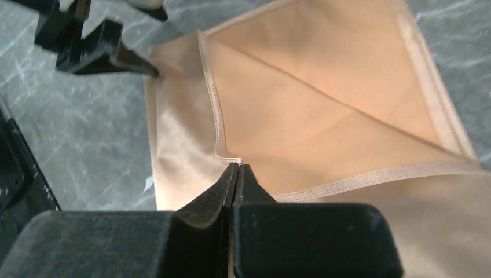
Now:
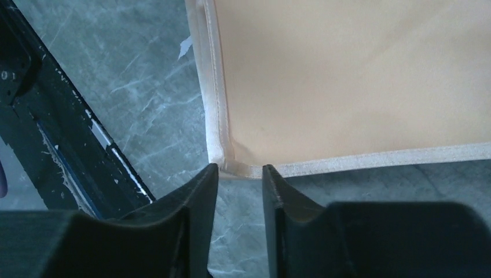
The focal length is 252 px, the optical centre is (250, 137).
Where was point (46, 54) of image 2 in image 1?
[38, 173]
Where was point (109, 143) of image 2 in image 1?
hidden
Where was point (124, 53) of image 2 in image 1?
[102, 181]
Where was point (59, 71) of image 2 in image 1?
[47, 189]
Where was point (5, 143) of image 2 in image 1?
out of view
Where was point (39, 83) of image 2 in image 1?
[28, 197]
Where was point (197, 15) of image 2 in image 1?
[158, 161]
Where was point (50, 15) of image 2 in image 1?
[46, 141]
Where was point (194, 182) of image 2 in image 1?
on the gripper
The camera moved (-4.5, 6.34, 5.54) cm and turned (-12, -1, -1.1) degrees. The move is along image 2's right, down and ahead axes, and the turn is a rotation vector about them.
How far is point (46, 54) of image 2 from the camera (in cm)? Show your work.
Match in image 1: (38, 173)
Lens distortion: small
Without the rotation = (38, 173) rotated by (12, 1, 1.1) degrees = (47, 116)
Parallax in y = 116 - 54 = 62 px
Pixels from centre = 116 - 137 = -21 px
Depth = (focal length * move down - pixels from centre * move ahead) / parallax = (252 * 6.34 - (-21) * 5.54) / 62 = (1597.68 - (-116.34)) / 62 = 1714.02 / 62 = 27.6 cm
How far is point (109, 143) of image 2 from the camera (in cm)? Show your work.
Match in image 1: hidden, so can't triangulate
Estimated depth: about 23.8 cm
